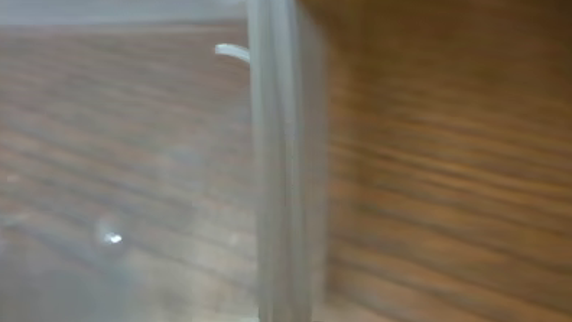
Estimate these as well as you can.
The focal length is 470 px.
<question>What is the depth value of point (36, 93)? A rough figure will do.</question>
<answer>23 centimeters or so.</answer>
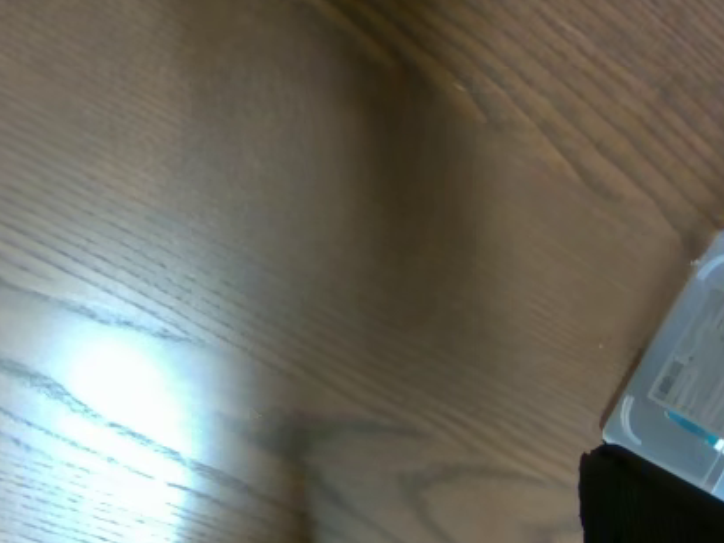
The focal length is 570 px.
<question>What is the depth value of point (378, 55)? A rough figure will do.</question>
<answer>31 centimeters or so.</answer>
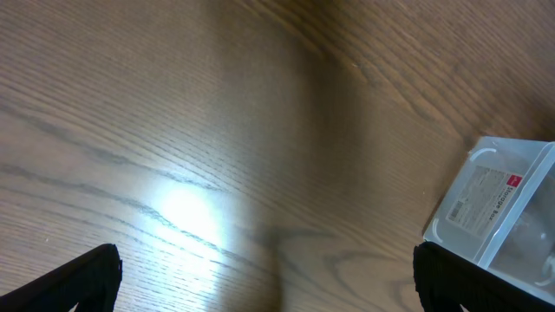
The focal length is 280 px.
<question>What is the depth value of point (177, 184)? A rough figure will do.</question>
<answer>31 centimeters or so.</answer>
